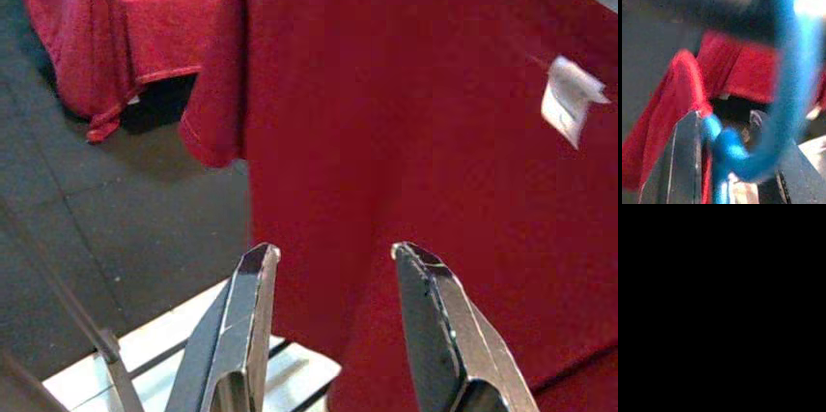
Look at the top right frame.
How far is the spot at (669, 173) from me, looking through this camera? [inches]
3.0
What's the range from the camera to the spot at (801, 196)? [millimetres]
73
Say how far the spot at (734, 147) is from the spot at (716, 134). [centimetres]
1.0
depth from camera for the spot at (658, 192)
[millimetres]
72
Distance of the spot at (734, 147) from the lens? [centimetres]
8.1
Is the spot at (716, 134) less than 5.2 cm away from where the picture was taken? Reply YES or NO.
NO.
